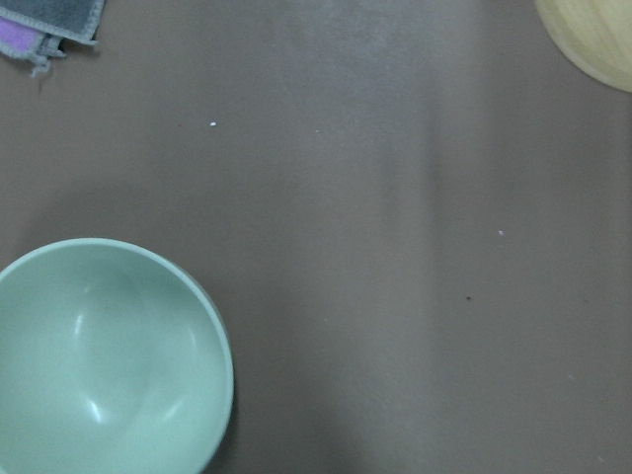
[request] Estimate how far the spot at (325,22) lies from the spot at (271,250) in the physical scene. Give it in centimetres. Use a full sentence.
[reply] The real-world distance between the spot at (271,250) and the spot at (325,22) is approximately 13.9 cm.
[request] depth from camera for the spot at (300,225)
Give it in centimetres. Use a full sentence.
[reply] From the lens, the spot at (300,225) is about 27.3 cm away.
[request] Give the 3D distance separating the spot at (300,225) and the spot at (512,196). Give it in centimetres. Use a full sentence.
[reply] Measured point to point, the spot at (300,225) and the spot at (512,196) are 12.7 cm apart.
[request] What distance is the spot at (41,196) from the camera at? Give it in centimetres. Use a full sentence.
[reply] From the lens, the spot at (41,196) is about 27.4 cm away.
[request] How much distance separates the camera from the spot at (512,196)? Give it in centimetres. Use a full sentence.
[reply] The spot at (512,196) sits 27.1 cm from the camera.
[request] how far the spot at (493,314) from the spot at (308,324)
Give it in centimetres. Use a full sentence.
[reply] The spot at (308,324) lies at a distance from the spot at (493,314) of about 11.1 cm.
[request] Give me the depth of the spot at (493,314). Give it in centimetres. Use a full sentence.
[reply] The scene depth at the spot at (493,314) is 27.3 cm.
